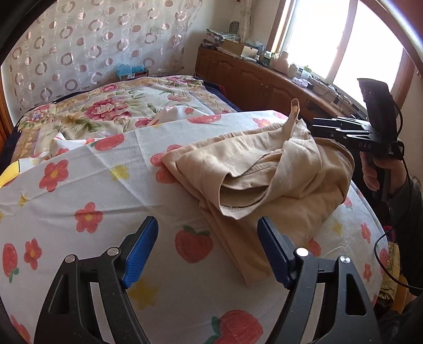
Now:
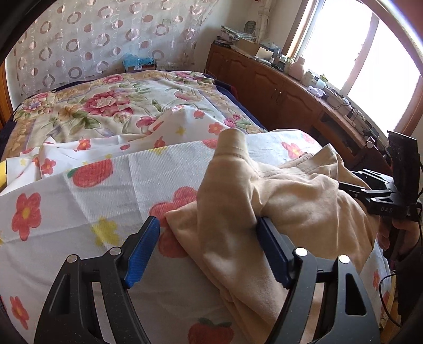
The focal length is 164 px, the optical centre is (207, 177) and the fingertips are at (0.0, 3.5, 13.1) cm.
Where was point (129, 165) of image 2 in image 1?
[136, 135]
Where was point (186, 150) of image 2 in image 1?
[176, 124]
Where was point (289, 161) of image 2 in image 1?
[257, 128]
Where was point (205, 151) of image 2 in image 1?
[189, 125]
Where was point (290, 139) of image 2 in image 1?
[261, 116]
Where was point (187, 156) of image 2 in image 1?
[176, 127]
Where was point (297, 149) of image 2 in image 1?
[267, 122]
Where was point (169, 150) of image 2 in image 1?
[163, 125]
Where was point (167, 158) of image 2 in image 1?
[162, 129]
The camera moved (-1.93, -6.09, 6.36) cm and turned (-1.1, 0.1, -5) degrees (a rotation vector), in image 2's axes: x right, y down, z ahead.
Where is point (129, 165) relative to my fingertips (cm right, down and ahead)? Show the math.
Match in image 1: (136, 135)
Lens distortion: too large to triangulate
Depth ≈ 14.7 cm
Right of the camera ≈ -7.6 cm
Down from the camera ≈ -1.2 cm
Offset = (right, down, depth) - fingertips = (-7.6, -1.2, 14.7) - (0.0, 3.5, 13.1) = (-7.6, -4.7, 1.6) cm
Would the fingertips close on that exact spot? no
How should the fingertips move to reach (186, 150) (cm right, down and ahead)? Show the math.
Match in image 1: (176, 124)
Lens distortion: too large to triangulate
Depth ≈ 17.7 cm
Right of the camera = (x - centre x) * depth / focal length = (186 - 207) * 17.7 / 164 = -2.3 cm
Down from the camera = (y - centre y) * depth / focal length = (150 - 177) * 17.7 / 164 = -2.9 cm
Offset = (right, down, depth) - fingertips = (-2.3, -2.9, 17.7) - (0.0, 3.5, 13.1) = (-2.3, -6.4, 4.6) cm
Would the fingertips close on that exact spot? no
